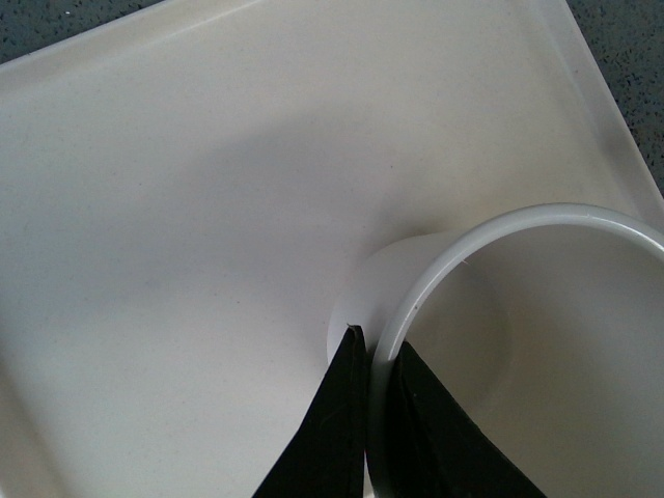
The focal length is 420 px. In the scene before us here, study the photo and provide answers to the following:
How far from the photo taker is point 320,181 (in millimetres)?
188

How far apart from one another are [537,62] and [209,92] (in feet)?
0.524

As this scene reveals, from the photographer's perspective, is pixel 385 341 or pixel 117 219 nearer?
pixel 385 341

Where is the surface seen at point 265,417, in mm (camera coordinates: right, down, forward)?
(-28, 70, 177)

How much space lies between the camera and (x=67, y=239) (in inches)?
6.83

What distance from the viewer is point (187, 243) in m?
0.179

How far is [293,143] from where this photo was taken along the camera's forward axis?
7.42 inches

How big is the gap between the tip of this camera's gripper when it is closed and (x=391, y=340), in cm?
2.0

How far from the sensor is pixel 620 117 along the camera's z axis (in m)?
0.197

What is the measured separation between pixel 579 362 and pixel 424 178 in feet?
0.327

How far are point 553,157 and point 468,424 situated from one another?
6.87 inches

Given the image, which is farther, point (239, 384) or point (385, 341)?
point (239, 384)

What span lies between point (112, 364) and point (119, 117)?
0.348 feet

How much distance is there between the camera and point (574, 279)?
0.126 metres

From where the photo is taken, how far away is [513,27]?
203mm

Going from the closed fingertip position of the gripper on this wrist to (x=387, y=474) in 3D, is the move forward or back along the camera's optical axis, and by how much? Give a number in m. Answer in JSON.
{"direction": "back", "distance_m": 0.021}

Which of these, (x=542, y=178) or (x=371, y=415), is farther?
(x=542, y=178)

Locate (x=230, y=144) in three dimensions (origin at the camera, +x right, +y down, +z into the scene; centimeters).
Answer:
(-4.5, -5.0, 18.5)

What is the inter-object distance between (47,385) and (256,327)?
0.288ft

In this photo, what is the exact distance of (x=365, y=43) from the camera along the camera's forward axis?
19.6 cm

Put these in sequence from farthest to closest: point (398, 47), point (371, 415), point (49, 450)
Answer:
1. point (398, 47)
2. point (49, 450)
3. point (371, 415)

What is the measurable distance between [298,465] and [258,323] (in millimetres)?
123

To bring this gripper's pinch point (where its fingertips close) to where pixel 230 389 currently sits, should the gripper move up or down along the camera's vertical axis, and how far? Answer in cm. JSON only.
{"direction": "down", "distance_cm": 3.6}

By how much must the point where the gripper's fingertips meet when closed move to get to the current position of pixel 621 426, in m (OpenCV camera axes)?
(0.074, 0.028, 0.015)

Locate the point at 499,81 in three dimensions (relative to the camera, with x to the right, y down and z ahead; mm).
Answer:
(82, -85, 201)

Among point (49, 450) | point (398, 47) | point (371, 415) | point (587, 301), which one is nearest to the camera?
point (371, 415)

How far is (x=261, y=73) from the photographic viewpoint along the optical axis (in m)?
0.189
